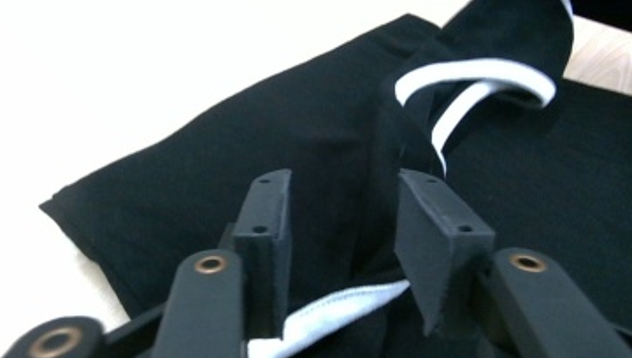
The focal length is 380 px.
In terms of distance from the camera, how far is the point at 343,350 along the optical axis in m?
0.147

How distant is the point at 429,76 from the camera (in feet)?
0.779

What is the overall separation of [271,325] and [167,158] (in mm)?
150

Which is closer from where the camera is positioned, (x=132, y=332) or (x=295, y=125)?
(x=132, y=332)

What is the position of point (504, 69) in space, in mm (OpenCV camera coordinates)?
(120, -70, 241)

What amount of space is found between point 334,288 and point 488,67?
17.2 cm

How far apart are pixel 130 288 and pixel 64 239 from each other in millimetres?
44

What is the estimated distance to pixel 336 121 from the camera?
9.52 inches

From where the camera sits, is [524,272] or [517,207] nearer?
[524,272]

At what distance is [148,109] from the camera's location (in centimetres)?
24.0

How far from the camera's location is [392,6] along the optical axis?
405mm

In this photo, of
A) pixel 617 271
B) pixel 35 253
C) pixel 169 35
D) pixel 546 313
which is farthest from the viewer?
pixel 169 35

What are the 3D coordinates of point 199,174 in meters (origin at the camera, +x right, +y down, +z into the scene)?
(-0.061, -0.002, 0.199)

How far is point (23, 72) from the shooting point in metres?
0.255

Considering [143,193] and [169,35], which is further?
[169,35]

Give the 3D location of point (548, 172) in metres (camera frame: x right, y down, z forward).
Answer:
(0.142, -0.004, 0.231)

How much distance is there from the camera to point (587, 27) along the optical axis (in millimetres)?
417

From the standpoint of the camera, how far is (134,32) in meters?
0.310

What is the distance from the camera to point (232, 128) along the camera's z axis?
0.739 feet

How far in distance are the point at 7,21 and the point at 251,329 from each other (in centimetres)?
36.3

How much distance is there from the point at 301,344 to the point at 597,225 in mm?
177

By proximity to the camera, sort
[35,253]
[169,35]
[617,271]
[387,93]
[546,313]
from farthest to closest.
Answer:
[169,35] → [387,93] → [617,271] → [35,253] → [546,313]

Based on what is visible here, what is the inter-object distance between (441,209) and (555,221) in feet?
0.521
